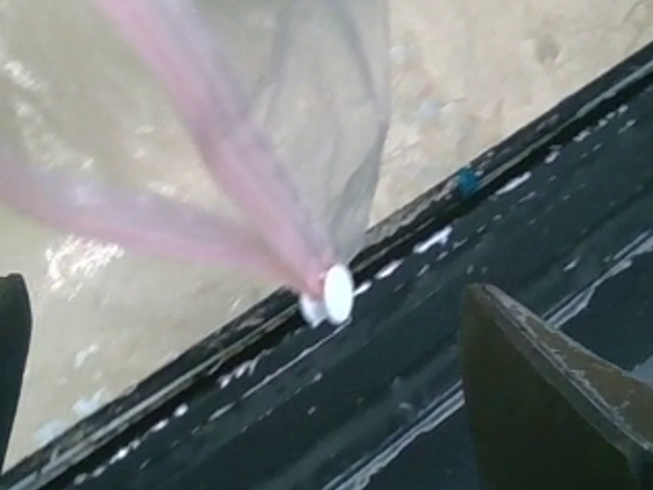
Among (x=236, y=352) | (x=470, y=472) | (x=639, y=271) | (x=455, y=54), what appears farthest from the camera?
(x=639, y=271)

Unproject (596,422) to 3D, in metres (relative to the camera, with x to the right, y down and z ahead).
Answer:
(0.026, 0.017, 0.089)

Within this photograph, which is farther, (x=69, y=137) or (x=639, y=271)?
(x=639, y=271)

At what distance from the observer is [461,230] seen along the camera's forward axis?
1.165ft

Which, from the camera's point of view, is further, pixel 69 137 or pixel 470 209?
pixel 470 209

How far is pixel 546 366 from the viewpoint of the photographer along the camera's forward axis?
0.343 feet

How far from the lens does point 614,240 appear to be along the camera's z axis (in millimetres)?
401

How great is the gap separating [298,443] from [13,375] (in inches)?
7.83

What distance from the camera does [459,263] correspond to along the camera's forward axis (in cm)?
35.7

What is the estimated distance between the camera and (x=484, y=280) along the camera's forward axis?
1.198ft

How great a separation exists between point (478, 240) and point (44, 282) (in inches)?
6.76

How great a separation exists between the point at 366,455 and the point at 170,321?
97 millimetres

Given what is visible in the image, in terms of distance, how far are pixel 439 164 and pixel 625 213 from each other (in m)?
0.106

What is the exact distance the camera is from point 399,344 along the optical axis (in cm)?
34.6

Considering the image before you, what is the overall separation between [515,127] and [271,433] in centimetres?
15.6

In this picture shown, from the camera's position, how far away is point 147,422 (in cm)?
29.7

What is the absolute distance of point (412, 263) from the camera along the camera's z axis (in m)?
0.344

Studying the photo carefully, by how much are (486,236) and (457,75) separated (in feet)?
0.215

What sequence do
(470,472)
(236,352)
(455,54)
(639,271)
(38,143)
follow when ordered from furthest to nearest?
(639,271)
(470,472)
(455,54)
(236,352)
(38,143)

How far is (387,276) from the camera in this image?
339 mm

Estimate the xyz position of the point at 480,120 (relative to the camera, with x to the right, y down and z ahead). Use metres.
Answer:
(0.061, -0.050, 0.356)

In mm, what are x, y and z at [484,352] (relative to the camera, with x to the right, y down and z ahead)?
(22, 15, 130)

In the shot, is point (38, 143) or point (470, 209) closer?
point (38, 143)
